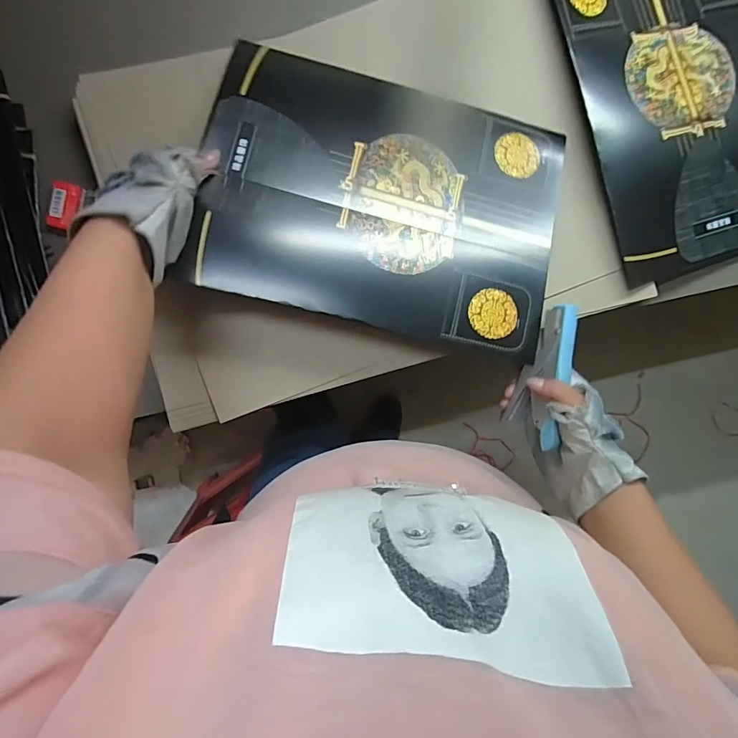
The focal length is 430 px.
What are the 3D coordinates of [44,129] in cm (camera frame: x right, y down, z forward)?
(-39.3, -29.0, 52.3)

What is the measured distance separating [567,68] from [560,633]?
1.872ft

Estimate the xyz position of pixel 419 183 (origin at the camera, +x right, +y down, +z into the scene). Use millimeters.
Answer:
(55, -203, 472)

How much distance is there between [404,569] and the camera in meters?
0.19

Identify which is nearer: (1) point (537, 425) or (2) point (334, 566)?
(2) point (334, 566)

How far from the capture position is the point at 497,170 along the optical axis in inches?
19.48

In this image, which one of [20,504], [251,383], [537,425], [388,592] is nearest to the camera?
[388,592]

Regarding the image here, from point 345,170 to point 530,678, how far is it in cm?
45.2

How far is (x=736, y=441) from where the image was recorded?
4.652 feet

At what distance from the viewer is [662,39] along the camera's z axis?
1.691 feet

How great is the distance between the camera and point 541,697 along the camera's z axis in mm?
162

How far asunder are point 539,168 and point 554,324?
19.6 cm

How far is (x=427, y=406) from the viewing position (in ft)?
4.56

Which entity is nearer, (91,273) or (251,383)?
(91,273)

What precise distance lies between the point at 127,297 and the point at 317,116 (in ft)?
1.04

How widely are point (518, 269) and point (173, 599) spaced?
0.43 meters

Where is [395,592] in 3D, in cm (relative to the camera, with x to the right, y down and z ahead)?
(1.1, 9.3, 18.1)

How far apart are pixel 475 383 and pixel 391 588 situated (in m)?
1.20

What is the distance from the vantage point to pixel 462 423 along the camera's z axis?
1.38 metres

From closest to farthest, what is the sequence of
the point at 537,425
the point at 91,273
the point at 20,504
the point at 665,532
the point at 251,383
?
the point at 20,504
the point at 91,273
the point at 665,532
the point at 537,425
the point at 251,383

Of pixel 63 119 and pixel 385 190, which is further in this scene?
pixel 63 119

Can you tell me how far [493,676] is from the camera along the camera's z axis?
0.16m

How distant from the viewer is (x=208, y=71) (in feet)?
1.65
